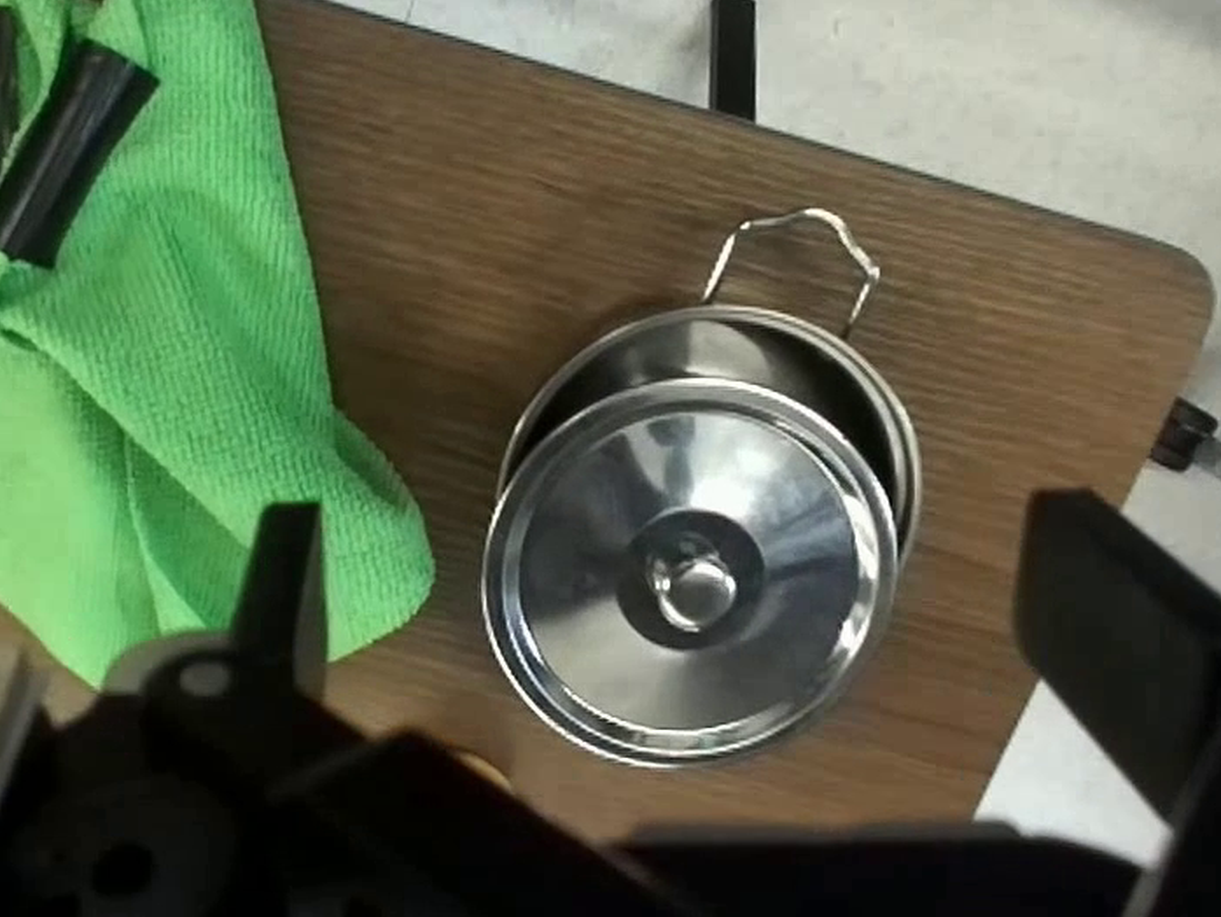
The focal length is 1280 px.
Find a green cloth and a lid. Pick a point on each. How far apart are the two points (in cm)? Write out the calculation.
Green cloth: pixel (130, 364), depth ~ 27.7 cm
Lid: pixel (690, 557), depth ~ 30.3 cm
Offset in the image plane ~ 13.3 cm
Depth offset = 30.3 - 27.7 = 2.6 cm
Straight-line distance = sqrt(offset in the image plane**2 + depth offset**2) = sqrt(13.3**2 + 2.6**2) = 13.6 cm
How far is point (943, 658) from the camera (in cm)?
34.7
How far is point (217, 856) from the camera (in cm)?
10.2
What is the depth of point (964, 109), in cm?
101.7
